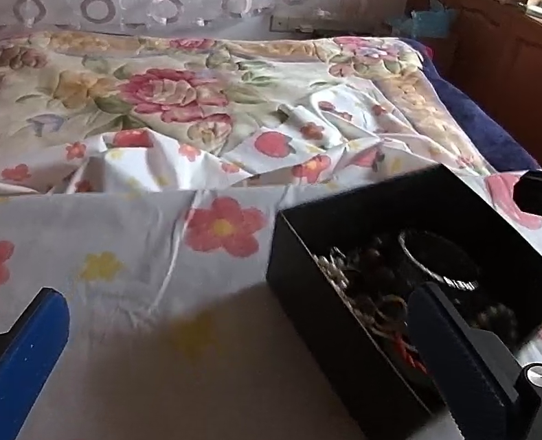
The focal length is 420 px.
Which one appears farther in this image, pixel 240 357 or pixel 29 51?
pixel 29 51

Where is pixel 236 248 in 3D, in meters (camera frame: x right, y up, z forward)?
(-0.022, -0.018, 0.270)

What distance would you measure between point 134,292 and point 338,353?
120mm

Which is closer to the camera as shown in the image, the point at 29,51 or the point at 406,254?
the point at 406,254

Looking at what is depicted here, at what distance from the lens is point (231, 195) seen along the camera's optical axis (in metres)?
0.306

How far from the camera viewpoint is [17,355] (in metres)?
0.078

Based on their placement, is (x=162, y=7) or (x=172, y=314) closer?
(x=172, y=314)

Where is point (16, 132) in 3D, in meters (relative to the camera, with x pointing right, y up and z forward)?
(-0.504, 0.164, 0.714)

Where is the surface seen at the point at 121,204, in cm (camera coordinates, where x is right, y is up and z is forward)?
(-10.5, 1.0, 28.5)

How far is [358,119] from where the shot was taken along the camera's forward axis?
0.958 metres

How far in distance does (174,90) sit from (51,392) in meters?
0.880

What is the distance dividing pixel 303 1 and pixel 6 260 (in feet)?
6.499

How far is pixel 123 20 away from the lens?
1.707 meters

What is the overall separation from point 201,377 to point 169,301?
51 millimetres

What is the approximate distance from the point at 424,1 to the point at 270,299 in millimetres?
2121

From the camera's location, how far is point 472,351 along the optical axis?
0.082 m

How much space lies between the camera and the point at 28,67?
90.2 cm

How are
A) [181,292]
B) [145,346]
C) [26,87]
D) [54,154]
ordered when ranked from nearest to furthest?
[145,346]
[181,292]
[54,154]
[26,87]

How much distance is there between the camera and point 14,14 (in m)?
1.510

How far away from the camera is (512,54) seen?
1.407 m

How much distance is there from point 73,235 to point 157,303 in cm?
8.0

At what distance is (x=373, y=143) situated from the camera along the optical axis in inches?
26.54

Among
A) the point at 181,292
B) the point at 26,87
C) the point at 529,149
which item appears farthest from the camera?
the point at 529,149
